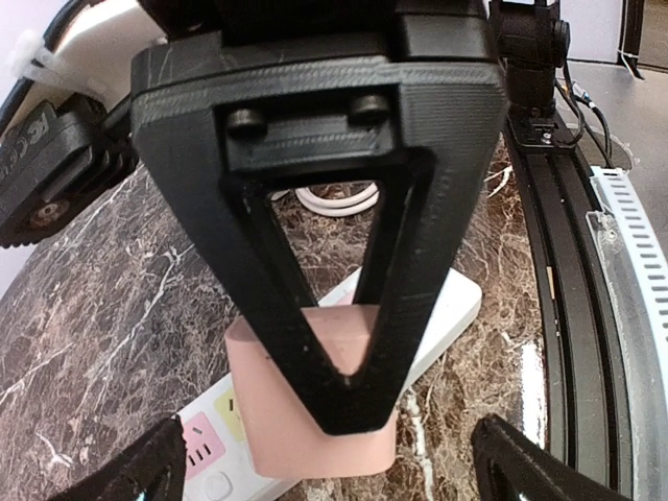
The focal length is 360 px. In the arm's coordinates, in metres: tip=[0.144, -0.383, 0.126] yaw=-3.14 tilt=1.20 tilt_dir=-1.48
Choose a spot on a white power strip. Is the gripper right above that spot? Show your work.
White power strip: pixel (445, 314)
Spot straight below the gripper: (334, 441)
Error right in the image ≈ 0.051 m
Error up in the image ≈ 0.090 m
Image right, in the arm's axes = (cos(yaw), sin(yaw)) = (cos(-3.14), sin(-3.14)) = (-1.000, -0.002)
Image up, in the arm's axes = (-sin(yaw), cos(yaw)) = (0.002, -1.000)
Move = error right * image right + error up * image up = 0.051 * (-1.000, -0.002) + 0.090 * (0.002, -1.000) = (-0.051, -0.090) m
New position = tip + move = (0.144, -0.383) + (-0.051, -0.090) = (0.093, -0.473) m
Length of the move = sqrt((-0.051)^2 + (-0.090)^2) = 0.103 m
Lined up (within 0.02 m)? 0.103 >= 0.02, so no
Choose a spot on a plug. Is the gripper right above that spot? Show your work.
Plug: pixel (273, 423)
Spot straight below the gripper: (334, 441)
Error right in the image ≈ -0.011 m
Error up in the image ≈ 0.001 m
Image right, in the arm's axes = (cos(yaw), sin(yaw)) = (cos(-3.14), sin(-3.14)) = (-1.000, -0.002)
Image up, in the arm's axes = (-sin(yaw), cos(yaw)) = (0.002, -1.000)
Move = error right * image right + error up * image up = -0.011 * (-1.000, -0.002) + 0.001 * (0.002, -1.000) = (0.011, -0.001) m
New position = tip + move = (0.144, -0.383) + (0.011, -0.001) = (0.155, -0.384) m
Length of the move = sqrt(0.011^2 + (-0.001)^2) = 0.011 m
Lined up (within 0.02 m)? 0.011 < 0.02, so yes
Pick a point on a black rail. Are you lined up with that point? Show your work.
Black rail: pixel (565, 241)
Spot straight below the gripper: (334, 441)
Error right in the image ≈ 0.171 m
Error up in the image ≈ 0.152 m
Image right, in the arm's axes = (cos(yaw), sin(yaw)) = (cos(-3.14), sin(-3.14)) = (-1.000, -0.002)
Image up, in the arm's axes = (-sin(yaw), cos(yaw)) = (0.002, -1.000)
Move = error right * image right + error up * image up = 0.171 * (-1.000, -0.002) + 0.152 * (0.002, -1.000) = (-0.171, -0.152) m
New position = tip + move = (0.144, -0.383) + (-0.171, -0.152) = (-0.027, -0.535) m
Length of the move = sqrt((-0.171)^2 + (-0.152)^2) = 0.229 m
Lined up (within 0.02 m)? 0.229 >= 0.02, so no
